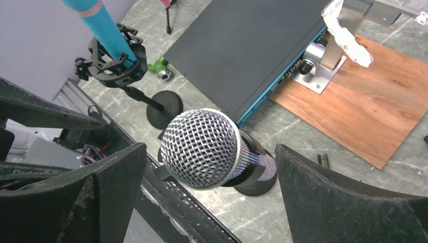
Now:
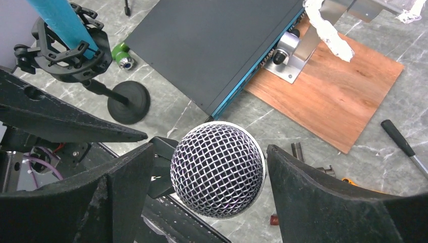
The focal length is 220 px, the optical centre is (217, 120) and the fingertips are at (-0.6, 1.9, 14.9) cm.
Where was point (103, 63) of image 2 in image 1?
[139, 71]
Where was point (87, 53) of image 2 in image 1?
[126, 63]
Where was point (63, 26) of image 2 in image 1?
[110, 41]
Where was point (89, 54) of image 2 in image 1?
[127, 64]
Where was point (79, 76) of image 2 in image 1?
[120, 82]
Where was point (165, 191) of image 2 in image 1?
[167, 177]
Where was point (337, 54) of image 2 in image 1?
[355, 60]
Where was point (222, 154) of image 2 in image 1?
[198, 138]
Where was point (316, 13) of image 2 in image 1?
[334, 22]
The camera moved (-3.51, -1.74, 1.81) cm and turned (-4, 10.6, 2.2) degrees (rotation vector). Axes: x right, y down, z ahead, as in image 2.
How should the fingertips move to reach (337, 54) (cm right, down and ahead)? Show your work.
In image 1: (355, 60)
Lens distortion: small
Corrected for the turn = (355, 60) rotated by (4, -10.6, -2.2) degrees = (303, 45)
Shift in x = 303 - 337 = -34 px
Pixels from centre = 303 - 217 = 86 px
Depth = (focal length * move right - pixels from centre * move ahead) / shift = (220 * (-3.51) - 86 * 1.81) / (-34) = (-772.2 - 155.66) / (-34) = -927.86 / (-34) = 27.3 cm
Right of the camera: about 15.1 cm
Down from the camera: about -8.2 cm
Offset = (right, down, depth) - fingertips = (15.1, -8.2, 27.3) - (-0.6, 1.9, 14.9) = (15.7, -10.1, 12.4) cm
If I closed now, would that point be between the fingertips? no
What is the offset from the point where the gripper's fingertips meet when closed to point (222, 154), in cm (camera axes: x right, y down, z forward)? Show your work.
In image 1: (198, 138)
Lens distortion: small
Corrected for the turn = (198, 138) rotated by (4, -10.6, -2.2) degrees = (156, 124)
Shift in x = 156 - 222 = -66 px
Pixels from centre = 156 - 217 = -61 px
Depth = (focal length * move right - pixels from centre * move ahead) / shift = (220 * (-3.51) - (-61) * 1.81) / (-66) = (-772.2 - (-110.41)) / (-66) = -661.79 / (-66) = 10.0 cm
Right of the camera = (x - centre x) * depth / focal length = (222 - 217) * 10.0 / 220 = 0.2 cm
Down from the camera = (y - centre y) * depth / focal length = (154 - 120) * 10.0 / 220 = 1.5 cm
Offset = (right, down, depth) - fingertips = (0.2, 1.5, 10.0) - (-0.6, 1.9, 14.9) = (0.8, -0.4, -4.9) cm
If I closed now, would that point be between the fingertips? no
